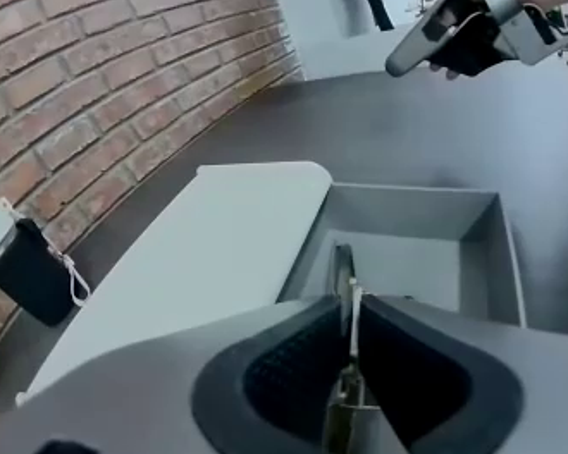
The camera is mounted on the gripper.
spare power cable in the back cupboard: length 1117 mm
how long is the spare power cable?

The spare power cable is 1117 mm long.

Which is more close to camera, the point at column 303, row 121 or the point at column 465, row 253? Return JSON.

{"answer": "point at column 465, row 253"}

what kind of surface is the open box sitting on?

a smooth dark grey tabletop

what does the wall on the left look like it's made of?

reddish brick with pale mortar

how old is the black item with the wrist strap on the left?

Can't tell its age from the photo.

